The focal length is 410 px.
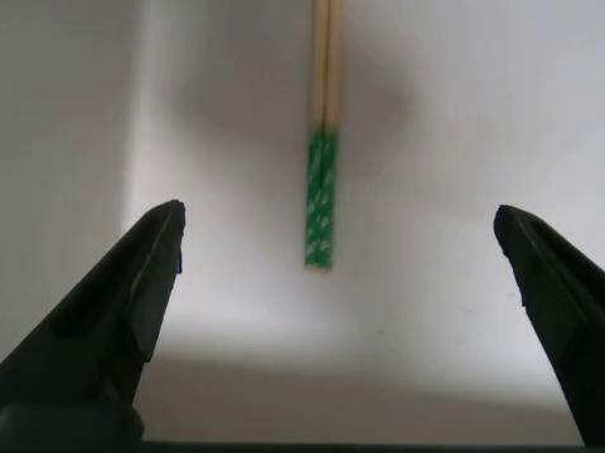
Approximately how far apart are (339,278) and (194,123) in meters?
0.119

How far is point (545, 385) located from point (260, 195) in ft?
0.670

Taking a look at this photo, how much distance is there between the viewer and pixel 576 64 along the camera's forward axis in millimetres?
212

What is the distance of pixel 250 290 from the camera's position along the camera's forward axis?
0.801ft

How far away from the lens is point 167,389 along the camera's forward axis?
0.841 ft

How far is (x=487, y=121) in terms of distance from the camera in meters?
0.218

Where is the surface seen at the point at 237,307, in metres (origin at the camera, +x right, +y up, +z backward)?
(-0.038, -0.048, -0.247)

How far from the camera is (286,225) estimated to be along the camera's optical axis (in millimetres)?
235

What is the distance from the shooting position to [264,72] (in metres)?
0.218

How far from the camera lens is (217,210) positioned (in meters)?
0.234

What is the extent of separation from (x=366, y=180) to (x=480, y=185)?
0.063 m

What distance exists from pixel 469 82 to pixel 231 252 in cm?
16.1

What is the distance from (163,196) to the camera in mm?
229

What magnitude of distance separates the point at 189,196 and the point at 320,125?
0.083 m

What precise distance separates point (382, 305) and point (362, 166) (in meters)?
0.082

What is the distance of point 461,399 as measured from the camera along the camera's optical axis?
0.817 ft

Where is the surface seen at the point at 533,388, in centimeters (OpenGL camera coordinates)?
(13.9, -9.8, -24.3)

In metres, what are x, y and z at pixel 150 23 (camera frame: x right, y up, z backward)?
(-0.076, 0.103, -0.207)
